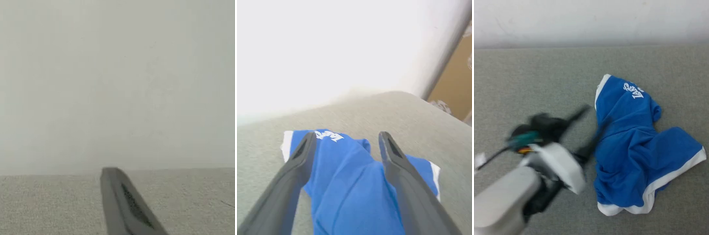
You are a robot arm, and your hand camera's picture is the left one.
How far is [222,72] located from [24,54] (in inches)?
10.47

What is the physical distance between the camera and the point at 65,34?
1.512 feet

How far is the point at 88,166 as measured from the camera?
1.816 feet

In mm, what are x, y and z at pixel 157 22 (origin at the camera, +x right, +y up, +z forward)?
(46, 118, 482)

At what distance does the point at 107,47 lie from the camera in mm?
481

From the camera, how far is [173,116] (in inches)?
21.47

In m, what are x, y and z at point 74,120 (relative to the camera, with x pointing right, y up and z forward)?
(-0.063, -0.004, 0.515)

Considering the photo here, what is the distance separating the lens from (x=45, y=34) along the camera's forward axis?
45.5 centimetres

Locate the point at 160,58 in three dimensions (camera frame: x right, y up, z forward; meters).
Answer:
(0.053, 0.077, 0.504)

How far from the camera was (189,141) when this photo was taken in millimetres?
570

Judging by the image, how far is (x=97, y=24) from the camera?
18.32 inches

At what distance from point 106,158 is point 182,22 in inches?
8.37

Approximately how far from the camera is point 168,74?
51.6 centimetres

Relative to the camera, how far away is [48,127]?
1.674ft

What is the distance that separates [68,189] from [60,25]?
206 millimetres
